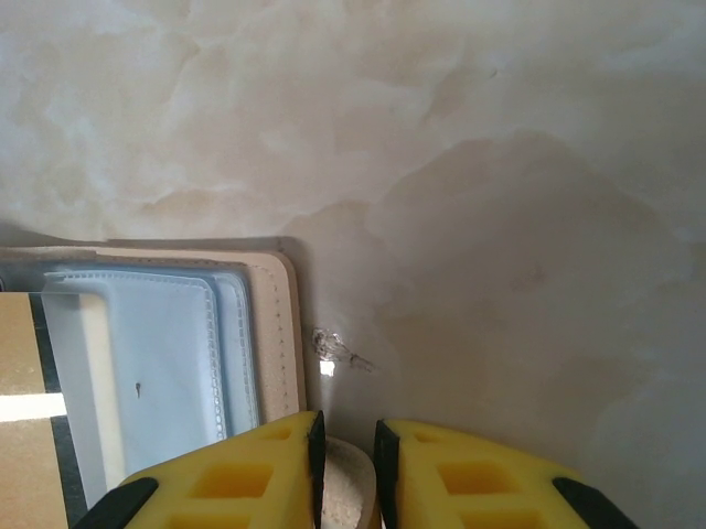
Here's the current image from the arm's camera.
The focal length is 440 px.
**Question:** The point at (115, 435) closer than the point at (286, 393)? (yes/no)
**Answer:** No.

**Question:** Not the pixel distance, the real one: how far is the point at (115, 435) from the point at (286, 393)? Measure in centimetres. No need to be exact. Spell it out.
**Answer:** Six centimetres.

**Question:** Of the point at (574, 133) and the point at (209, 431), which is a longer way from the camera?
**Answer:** The point at (209, 431).

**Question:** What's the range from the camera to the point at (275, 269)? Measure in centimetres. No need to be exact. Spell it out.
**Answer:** Nine centimetres.

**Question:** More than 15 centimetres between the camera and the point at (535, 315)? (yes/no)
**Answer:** No.

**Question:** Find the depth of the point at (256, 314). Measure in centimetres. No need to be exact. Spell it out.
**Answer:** Nine centimetres.

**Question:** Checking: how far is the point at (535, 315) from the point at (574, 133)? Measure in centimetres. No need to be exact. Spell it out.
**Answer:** Three centimetres.

